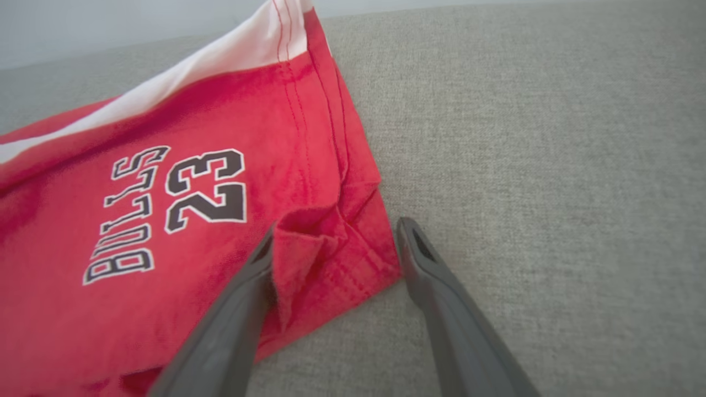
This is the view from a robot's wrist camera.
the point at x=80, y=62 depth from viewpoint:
25.5 cm.
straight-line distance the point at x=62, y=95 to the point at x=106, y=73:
4.3 cm.
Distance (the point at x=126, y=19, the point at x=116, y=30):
3.4 cm.
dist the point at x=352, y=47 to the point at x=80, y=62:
28.5 cm.
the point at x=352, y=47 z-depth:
18.6 cm.
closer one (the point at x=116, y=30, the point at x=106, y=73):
The point at x=106, y=73.
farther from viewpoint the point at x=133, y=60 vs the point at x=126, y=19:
The point at x=126, y=19.
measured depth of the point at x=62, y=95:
22.6 cm.
